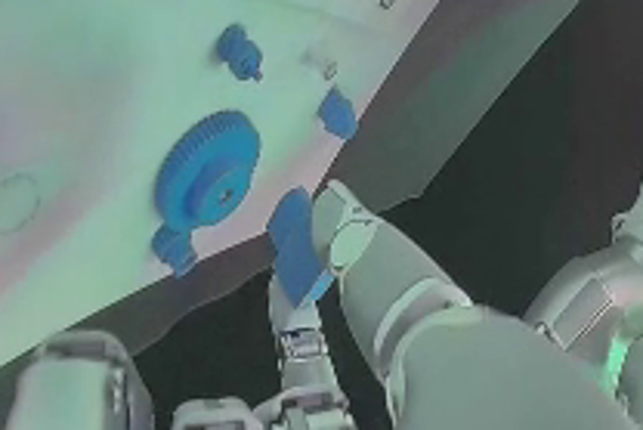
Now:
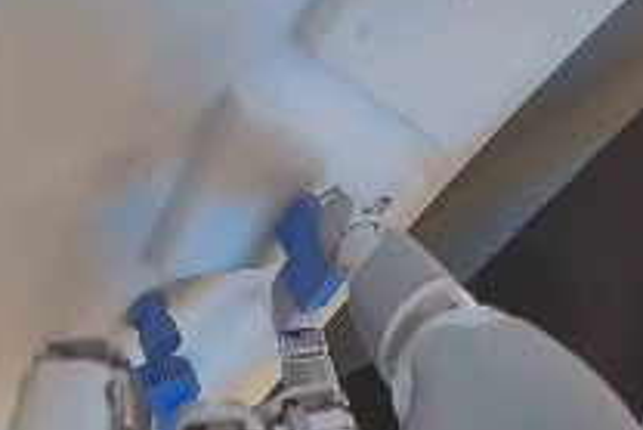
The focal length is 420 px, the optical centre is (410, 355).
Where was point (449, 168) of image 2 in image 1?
out of view
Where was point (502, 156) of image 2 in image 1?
out of view
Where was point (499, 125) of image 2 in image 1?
out of view
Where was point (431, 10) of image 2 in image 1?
out of view
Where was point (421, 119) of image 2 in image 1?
out of view
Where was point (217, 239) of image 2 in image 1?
out of view
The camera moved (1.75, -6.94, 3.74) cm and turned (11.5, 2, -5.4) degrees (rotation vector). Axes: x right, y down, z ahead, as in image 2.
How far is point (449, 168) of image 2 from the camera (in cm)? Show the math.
Same point in image 1: out of view, so can't triangulate
Depth by eye ≈ 21.3 cm
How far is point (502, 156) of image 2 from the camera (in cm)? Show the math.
Same point in image 1: out of view, so can't triangulate
Depth by eye ≈ 26.5 cm
